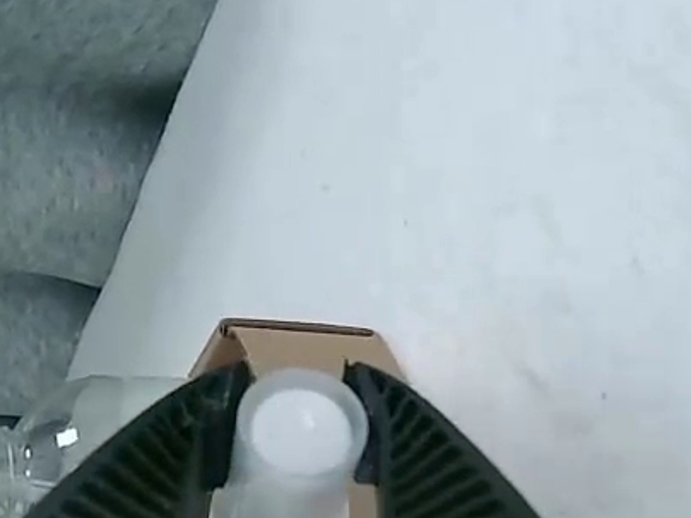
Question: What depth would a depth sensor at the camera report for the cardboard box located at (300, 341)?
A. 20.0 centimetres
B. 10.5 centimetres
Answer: A

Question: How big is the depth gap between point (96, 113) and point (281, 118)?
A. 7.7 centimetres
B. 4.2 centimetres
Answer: A

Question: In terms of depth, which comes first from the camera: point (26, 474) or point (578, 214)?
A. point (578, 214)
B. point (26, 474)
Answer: B

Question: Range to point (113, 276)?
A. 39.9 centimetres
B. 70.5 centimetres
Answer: A

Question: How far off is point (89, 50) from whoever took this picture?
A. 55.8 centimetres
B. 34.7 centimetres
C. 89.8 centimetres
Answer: B

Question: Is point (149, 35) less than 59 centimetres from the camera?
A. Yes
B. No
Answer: A

